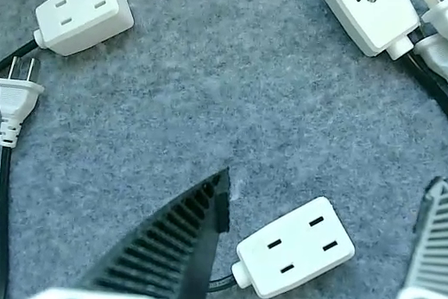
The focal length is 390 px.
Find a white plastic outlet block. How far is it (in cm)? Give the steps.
Position in the image: (296, 247)
Endpoints: (235, 280), (342, 223)
Apparent span = sqrt((342 - 235)**2 + (280 - 223)**2) = 121 px
True span ~ 5.4 cm
Distance = focal length * true span / apparent span = 390 * 5.4 / 121 = 17.4 cm
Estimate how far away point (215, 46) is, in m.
0.216
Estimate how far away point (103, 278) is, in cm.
8.2
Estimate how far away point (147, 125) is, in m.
0.214
